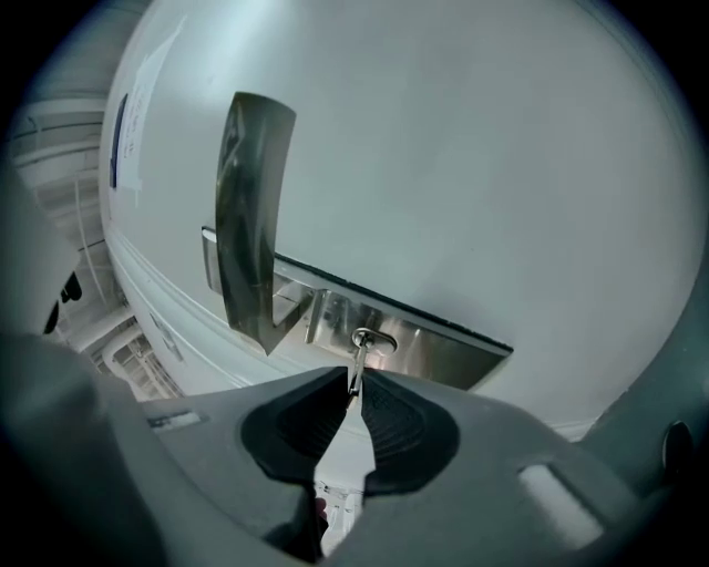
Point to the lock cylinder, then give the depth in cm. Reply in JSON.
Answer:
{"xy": [373, 338], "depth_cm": 12.5}

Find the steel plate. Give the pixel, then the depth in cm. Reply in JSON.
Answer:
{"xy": [421, 342], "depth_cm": 11.9}

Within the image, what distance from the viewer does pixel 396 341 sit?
0.401 ft

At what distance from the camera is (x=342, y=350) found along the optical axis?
141mm

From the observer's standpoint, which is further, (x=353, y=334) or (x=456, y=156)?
(x=353, y=334)

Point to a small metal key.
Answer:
(358, 361)

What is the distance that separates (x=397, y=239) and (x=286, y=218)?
0.078 metres

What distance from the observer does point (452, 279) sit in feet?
0.335

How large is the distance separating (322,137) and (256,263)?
8.6 centimetres

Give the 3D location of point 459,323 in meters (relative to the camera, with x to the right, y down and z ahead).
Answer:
(0.078, 0.031, 0.111)

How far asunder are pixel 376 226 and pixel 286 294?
0.265 ft

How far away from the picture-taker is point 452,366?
12.6 cm

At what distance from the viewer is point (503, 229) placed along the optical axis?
0.265ft

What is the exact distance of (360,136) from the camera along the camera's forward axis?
79mm

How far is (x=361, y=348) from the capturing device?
5.05 inches

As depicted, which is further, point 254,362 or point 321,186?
point 254,362

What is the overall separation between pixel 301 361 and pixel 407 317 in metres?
0.137

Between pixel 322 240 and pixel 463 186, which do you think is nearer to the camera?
pixel 463 186

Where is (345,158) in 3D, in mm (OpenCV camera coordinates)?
(-6, -73, 86)

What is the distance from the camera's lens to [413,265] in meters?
0.105
